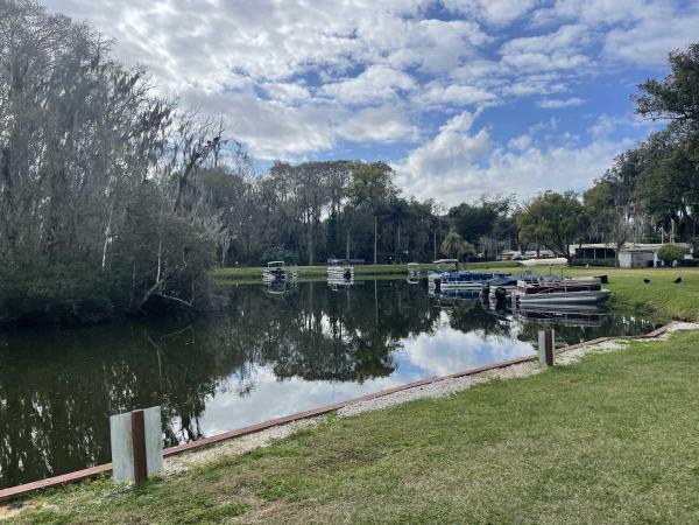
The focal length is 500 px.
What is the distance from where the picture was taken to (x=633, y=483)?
15.3 feet

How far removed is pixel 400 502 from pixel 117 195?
27.8 m

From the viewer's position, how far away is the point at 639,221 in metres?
69.2

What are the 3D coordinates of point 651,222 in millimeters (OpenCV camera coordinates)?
(44394, -5902, 72812)

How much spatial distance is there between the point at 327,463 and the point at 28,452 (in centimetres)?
603

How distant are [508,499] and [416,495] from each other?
85cm

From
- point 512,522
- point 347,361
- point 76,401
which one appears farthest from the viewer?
point 347,361

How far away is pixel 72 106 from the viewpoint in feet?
89.9

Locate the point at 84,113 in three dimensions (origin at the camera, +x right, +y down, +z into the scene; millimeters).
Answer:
(-14858, -8327, 27797)

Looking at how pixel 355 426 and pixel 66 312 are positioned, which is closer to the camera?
pixel 355 426

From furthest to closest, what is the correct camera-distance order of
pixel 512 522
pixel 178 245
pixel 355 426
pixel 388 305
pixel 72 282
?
pixel 388 305, pixel 178 245, pixel 72 282, pixel 355 426, pixel 512 522

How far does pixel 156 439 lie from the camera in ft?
19.1

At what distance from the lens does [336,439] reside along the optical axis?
6977 mm

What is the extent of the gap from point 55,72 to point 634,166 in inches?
2731

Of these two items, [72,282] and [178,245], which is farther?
[178,245]

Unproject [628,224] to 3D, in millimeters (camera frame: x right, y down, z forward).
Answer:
(35187, -4775, 62531)

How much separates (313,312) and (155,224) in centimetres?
1067

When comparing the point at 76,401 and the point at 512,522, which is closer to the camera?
the point at 512,522

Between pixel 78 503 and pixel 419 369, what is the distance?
10.6 m

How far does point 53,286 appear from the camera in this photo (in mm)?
23453

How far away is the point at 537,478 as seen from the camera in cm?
491

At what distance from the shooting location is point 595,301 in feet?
92.5

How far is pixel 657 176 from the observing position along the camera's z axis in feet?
99.0
